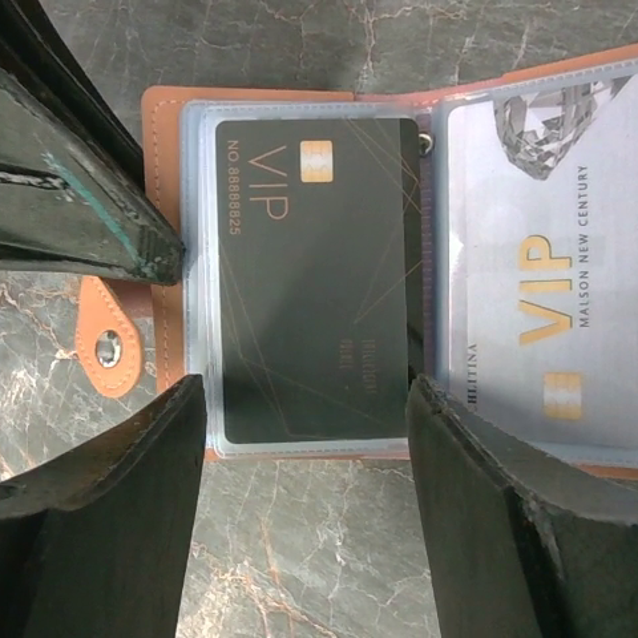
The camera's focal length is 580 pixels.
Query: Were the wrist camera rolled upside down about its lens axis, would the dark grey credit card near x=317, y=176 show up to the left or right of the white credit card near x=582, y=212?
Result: right
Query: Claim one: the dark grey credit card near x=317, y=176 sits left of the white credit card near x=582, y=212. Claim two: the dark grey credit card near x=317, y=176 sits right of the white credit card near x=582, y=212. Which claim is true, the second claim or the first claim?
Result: the first claim
